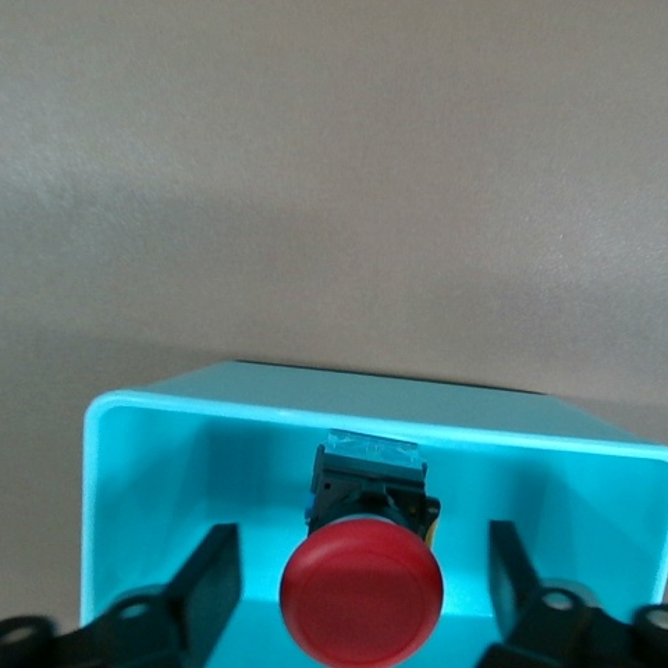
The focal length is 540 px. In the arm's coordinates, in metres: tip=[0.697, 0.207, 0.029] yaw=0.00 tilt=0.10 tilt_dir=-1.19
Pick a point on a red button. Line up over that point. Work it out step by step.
Red button: pixel (362, 592)
Where the gripper would land: (365, 543)
Error right in the image ≈ 0.001 m
Error up in the image ≈ 0.014 m (as if seen from straight overhead; perspective puts the point's pixel below the landing spot)
Image right, in the arm's axes = (cos(yaw), sin(yaw)) = (cos(0.00), sin(0.00)) = (1.000, 0.000)
Image up, in the arm's axes = (-sin(yaw), cos(yaw)) = (0.000, 1.000)
Move = error right × image right + error up × image up = 0.001 × (1.000, 0.000) + 0.014 × (0.000, 1.000) = (0.001, 0.014) m
Goal = tip + move = (0.697, 0.207) + (0.001, 0.014) = (0.698, 0.221) m
Distance to move = √(0.001² + 0.014²) = 0.014 m
Lined up already (within 0.02 m)? 0.014 < 0.02, so yes
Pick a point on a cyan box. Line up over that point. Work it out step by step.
Cyan box: pixel (368, 404)
Where the gripper would land: (365, 543)
Error right in the image ≈ 0.002 m
Error up in the image ≈ 0.048 m
Image right, in the arm's axes = (cos(yaw), sin(yaw)) = (cos(0.00), sin(0.00)) = (1.000, 0.000)
Image up, in the arm's axes = (-sin(yaw), cos(yaw)) = (0.000, 1.000)
Move = error right × image right + error up × image up = 0.002 × (1.000, 0.000) + 0.048 × (0.000, 1.000) = (0.002, 0.048) m
Goal = tip + move = (0.697, 0.207) + (0.002, 0.048) = (0.699, 0.255) m
Distance to move = √(0.002² + 0.048²) = 0.048 m
Lined up already (within 0.02 m)? 0.048 ≥ 0.02, so no
